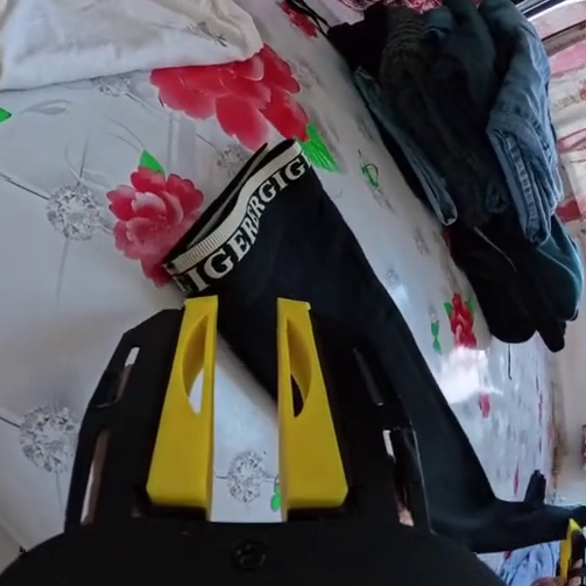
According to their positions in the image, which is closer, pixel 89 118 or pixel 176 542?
pixel 176 542

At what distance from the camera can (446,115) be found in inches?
17.99

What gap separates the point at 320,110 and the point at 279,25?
179 millimetres

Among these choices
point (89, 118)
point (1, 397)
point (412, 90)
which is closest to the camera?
point (1, 397)

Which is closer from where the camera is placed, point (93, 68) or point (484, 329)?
point (93, 68)

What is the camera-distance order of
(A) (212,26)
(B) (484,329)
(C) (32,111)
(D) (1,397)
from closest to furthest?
(D) (1,397) → (C) (32,111) → (A) (212,26) → (B) (484,329)

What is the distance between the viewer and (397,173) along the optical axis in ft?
1.830

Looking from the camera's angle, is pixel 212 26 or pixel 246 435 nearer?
pixel 246 435

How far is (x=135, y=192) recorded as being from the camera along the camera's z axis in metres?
0.209

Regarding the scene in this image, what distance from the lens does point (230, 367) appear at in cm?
23.1

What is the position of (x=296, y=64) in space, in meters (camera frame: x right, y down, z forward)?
(0.013, -0.332, 0.415)

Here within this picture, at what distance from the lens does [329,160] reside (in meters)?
0.399

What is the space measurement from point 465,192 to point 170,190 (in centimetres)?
57.3

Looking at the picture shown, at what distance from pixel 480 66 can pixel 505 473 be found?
96.4 centimetres

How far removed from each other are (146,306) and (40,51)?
0.659 ft

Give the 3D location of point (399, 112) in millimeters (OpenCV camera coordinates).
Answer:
(190, -311, 512)

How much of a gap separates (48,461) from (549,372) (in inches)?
103.02

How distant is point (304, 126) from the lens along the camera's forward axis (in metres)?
0.380

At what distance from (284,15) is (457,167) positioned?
40.7 cm

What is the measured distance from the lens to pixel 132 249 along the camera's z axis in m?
0.197

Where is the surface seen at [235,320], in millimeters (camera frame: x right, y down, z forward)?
(-40, 19, 229)

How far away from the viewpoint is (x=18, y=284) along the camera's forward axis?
141 millimetres

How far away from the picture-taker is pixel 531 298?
0.658m
